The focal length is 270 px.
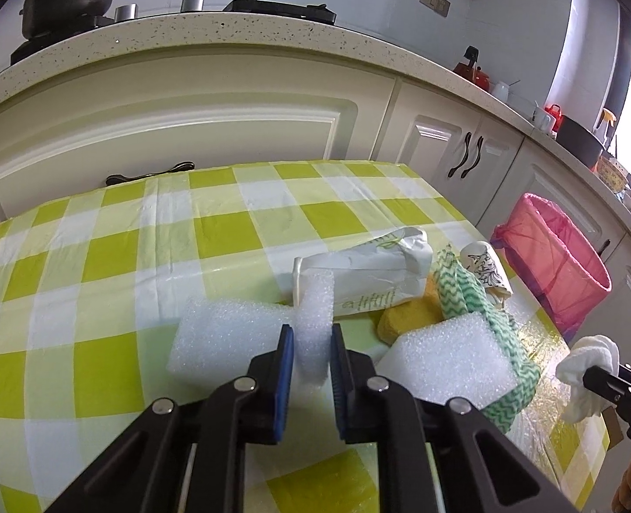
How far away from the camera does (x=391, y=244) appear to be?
6.25 inches

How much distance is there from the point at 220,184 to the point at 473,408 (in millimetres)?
310

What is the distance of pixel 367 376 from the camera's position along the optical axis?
8.3 cm

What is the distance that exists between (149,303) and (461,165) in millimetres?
664

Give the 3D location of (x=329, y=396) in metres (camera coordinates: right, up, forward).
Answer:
(0.009, -0.087, 0.153)

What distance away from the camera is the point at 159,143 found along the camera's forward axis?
0.936ft

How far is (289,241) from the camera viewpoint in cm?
24.7

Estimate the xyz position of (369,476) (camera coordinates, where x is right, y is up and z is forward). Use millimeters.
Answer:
(33, -129, 118)

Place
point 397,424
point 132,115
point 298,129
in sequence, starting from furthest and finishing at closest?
1. point 298,129
2. point 132,115
3. point 397,424

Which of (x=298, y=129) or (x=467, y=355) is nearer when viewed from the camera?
(x=467, y=355)

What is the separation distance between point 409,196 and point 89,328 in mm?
404

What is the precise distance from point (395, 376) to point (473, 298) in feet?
0.264

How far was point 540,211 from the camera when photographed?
39.0 centimetres

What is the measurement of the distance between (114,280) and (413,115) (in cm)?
50.6

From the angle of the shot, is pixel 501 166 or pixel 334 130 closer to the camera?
pixel 334 130

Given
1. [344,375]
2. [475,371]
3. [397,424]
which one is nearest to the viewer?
[397,424]

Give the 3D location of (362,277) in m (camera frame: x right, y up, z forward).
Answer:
(0.028, -0.013, 0.159)

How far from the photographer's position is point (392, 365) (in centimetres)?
11.8

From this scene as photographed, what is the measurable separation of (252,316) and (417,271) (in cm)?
10.2

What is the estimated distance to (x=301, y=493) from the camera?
106mm

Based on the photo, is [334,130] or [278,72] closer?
[278,72]

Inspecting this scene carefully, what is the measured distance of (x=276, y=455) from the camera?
0.120m

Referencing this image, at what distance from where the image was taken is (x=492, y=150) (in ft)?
1.969
